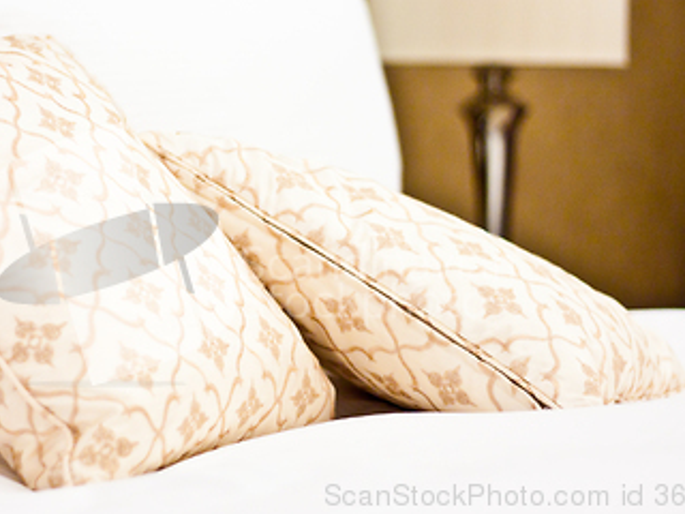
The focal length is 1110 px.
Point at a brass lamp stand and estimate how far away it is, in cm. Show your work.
Position in the image: (493, 144)
Edges: (493, 67), (495, 234)
Apparent span = √((495 − 493)² + (234 − 67)²) = 167 px
Real span ≈ 29.3 cm
Distance = focal length × real span ÷ apparent span = 1110 × 29.3 ÷ 167 = 194.7 cm
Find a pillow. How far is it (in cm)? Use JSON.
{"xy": [43, 251], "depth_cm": 77.3}
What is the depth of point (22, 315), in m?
0.763
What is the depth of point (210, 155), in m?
0.963
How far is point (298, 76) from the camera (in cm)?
132.6
